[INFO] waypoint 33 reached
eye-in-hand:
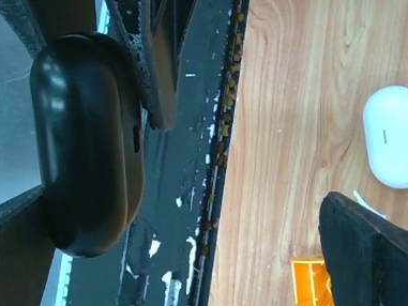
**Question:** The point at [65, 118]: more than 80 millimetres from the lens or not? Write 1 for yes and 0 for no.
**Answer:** 1

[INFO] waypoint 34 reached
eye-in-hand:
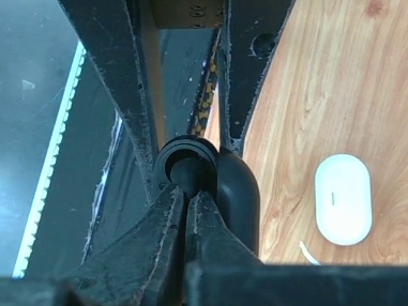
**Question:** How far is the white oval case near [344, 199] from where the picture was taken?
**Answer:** About 333 millimetres

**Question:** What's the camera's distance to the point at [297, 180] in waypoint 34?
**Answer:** About 368 millimetres

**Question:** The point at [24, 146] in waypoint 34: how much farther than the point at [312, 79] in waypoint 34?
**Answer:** About 61 millimetres

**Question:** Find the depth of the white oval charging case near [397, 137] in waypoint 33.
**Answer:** About 290 millimetres

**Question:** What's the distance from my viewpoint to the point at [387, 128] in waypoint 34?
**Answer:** About 354 millimetres

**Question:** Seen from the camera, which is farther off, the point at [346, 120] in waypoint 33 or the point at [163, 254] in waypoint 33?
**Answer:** The point at [163, 254] in waypoint 33

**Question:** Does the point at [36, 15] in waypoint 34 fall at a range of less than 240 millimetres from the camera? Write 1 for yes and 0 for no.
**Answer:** 0

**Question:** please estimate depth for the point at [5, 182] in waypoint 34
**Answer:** About 436 millimetres

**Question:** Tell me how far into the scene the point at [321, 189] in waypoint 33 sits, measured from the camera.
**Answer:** About 331 millimetres

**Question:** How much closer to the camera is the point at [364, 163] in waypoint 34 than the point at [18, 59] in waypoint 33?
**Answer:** 102 millimetres

